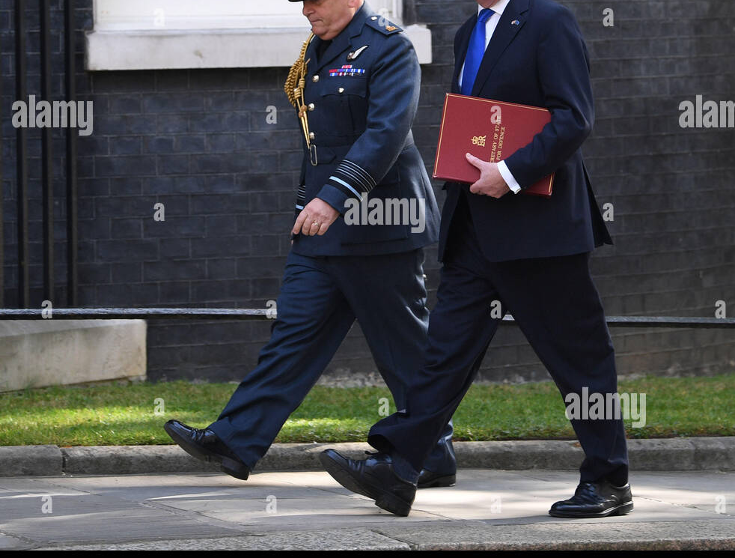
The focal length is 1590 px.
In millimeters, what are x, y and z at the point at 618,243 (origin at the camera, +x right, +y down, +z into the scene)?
(1619, -227, 10254)

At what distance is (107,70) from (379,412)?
2708mm

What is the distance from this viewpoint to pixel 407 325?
623 centimetres

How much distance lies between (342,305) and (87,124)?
3.41 meters

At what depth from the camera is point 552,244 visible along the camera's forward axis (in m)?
5.64

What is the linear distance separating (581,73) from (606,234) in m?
0.64

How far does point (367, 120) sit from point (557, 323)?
109 cm

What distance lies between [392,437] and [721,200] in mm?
5535

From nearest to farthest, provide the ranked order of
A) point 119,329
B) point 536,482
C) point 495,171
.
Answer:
point 495,171 → point 536,482 → point 119,329

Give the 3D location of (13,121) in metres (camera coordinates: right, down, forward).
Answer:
(-2.00, -0.89, 9.01)

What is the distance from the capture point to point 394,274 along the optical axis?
6215mm

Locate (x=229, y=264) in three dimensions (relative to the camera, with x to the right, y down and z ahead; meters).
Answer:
(-0.82, -0.08, 9.52)

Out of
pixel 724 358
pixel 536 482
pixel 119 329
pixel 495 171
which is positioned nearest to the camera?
pixel 495 171

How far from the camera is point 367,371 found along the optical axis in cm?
976

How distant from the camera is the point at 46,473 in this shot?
6.75 metres

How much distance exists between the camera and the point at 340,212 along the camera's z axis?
19.4ft

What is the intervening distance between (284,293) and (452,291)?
29.9 inches

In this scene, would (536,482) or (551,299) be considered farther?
(536,482)

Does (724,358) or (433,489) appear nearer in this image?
(433,489)

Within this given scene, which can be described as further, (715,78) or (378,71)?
(715,78)

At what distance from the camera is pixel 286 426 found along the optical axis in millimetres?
7308

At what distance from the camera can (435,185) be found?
10.0 metres

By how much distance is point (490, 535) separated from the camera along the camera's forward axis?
5.33 m
